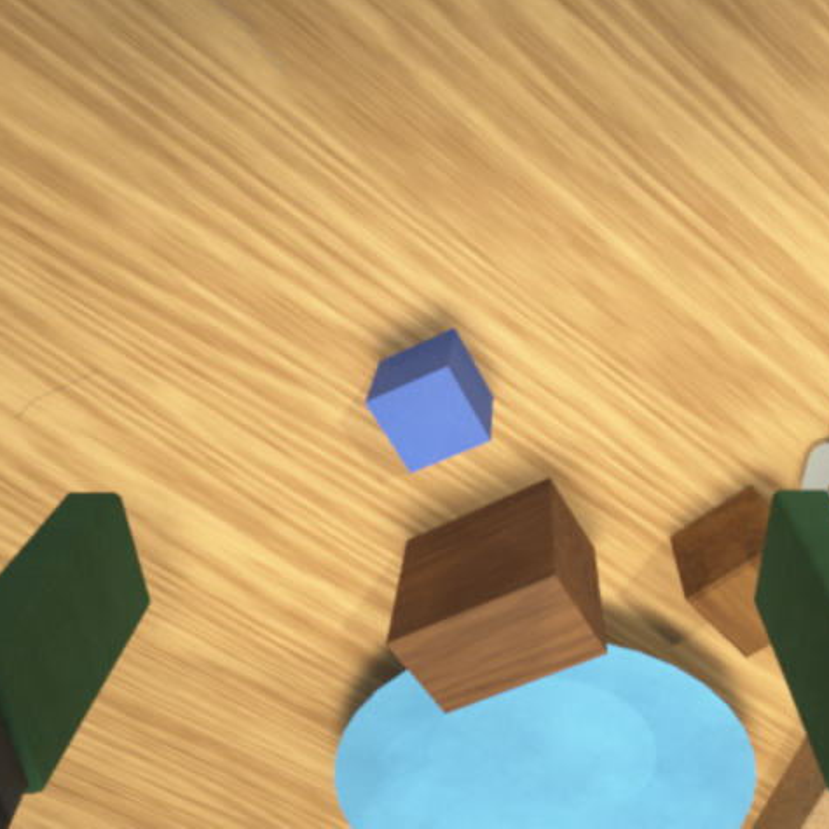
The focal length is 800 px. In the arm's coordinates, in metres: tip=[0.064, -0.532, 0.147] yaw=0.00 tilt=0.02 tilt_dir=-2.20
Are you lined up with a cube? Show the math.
Cube: at (726, 568)
Where the gripper would land: (481, 284)
Gap right in the image ≈ 0.073 m
Gap up in the image ≈ -0.079 m
Image right, in the arm's axes = (cos(yaw), sin(yaw)) = (cos(0.00), sin(0.00)) = (1.000, 0.000)
Image up, in the arm's axes = (-sin(yaw), cos(yaw)) = (0.000, 1.000)
Move = gap right * image right + gap up * image up = 0.073 * (1.000, 0.000) + (-0.079) * (0.000, 1.000) = (0.073, -0.079) m
New position = tip + move = (0.064, -0.532) + (0.073, -0.079) = (0.137, -0.611) m
Length of the move = sqrt(0.073^2 + (-0.079)^2) = 0.108 m
Lined up (within 0.02 m)? 0.108 >= 0.02, so no
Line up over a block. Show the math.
Block: at (431, 402)
Where the gripper would land: (481, 284)
Gap right in the image ≈ -0.013 m
Gap up in the image ≈ -0.025 m
Image right, in the arm's axes = (cos(yaw), sin(yaw)) = (cos(0.00), sin(0.00)) = (1.000, 0.000)
Image up, in the arm's axes = (-sin(yaw), cos(yaw)) = (0.000, 1.000)
Move = gap right * image right + gap up * image up = -0.013 * (1.000, 0.000) + (-0.025) * (0.000, 1.000) = (-0.013, -0.025) m
New position = tip + move = (0.064, -0.532) + (-0.013, -0.025) = (0.051, -0.557) m
Length of the move = sqrt((-0.013)^2 + (-0.025)^2) = 0.028 m
Lined up already (within 0.02 m)? 0.028 >= 0.02, so no
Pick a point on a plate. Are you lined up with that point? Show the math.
Plate: at (550, 754)
Where the gripper would land: (481, 284)
Gap right in the image ≈ 0.023 m
Gap up in the image ≈ -0.198 m
Image right, in the arm's axes = (cos(yaw), sin(yaw)) = (cos(0.00), sin(0.00)) = (1.000, 0.000)
Image up, in the arm's axes = (-sin(yaw), cos(yaw)) = (0.000, 1.000)
Move = gap right * image right + gap up * image up = 0.023 * (1.000, 0.000) + (-0.198) * (0.000, 1.000) = (0.023, -0.198) m
New position = tip + move = (0.064, -0.532) + (0.023, -0.198) = (0.087, -0.730) m
Length of the move = sqrt(0.023^2 + (-0.198)^2) = 0.199 m
Lined up (within 0.02 m)? 0.199 >= 0.02, so no
